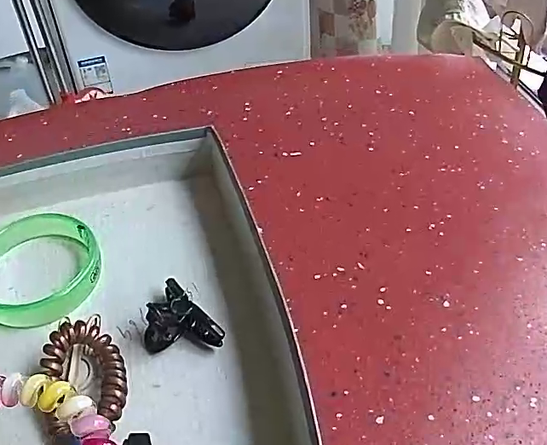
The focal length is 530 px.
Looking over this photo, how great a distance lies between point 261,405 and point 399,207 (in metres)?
0.158

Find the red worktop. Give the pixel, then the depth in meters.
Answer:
(495,353), 0.247 meters

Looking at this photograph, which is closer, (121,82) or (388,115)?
(388,115)

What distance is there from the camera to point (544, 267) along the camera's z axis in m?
0.291

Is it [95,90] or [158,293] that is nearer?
[158,293]

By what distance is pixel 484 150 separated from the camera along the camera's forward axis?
0.371m

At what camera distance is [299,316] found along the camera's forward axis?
25.8 cm

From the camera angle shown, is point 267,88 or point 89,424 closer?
point 89,424

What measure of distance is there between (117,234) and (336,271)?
0.125 meters

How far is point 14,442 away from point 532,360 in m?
0.259

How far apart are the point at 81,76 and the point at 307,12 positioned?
576 millimetres

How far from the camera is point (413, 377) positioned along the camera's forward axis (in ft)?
0.774

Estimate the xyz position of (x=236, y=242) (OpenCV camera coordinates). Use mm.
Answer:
(-20, 11, 282)

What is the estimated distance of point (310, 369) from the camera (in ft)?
0.775

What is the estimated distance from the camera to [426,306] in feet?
0.874

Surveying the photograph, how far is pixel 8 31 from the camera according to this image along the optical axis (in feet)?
3.521

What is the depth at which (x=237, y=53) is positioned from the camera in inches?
49.52

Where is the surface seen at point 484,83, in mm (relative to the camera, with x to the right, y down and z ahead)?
(201, -131, 447)
